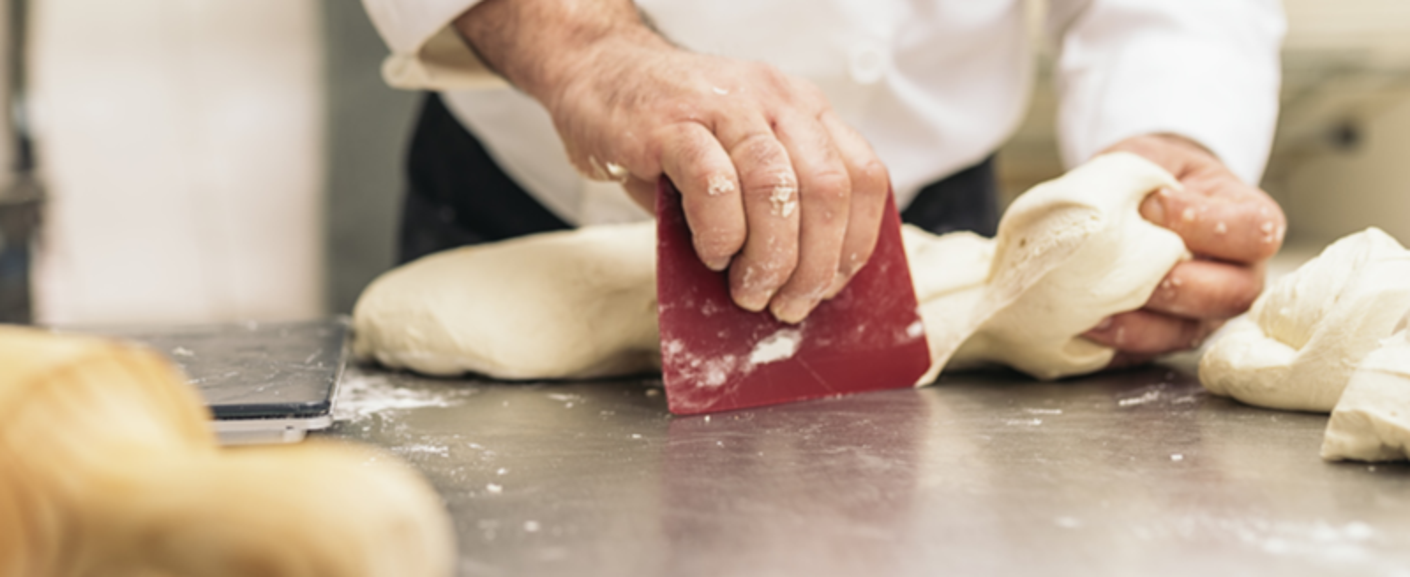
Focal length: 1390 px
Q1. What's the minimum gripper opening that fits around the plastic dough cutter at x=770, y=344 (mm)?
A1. 111 mm or so.

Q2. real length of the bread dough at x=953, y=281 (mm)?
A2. I'd say 391 mm.

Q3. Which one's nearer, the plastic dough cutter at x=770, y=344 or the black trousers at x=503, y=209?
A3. The plastic dough cutter is closer.

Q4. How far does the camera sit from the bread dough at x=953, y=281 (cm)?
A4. Maybe 64.5 cm.

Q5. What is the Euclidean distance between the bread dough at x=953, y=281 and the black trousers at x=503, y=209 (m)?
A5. The distance is about 0.314 m.

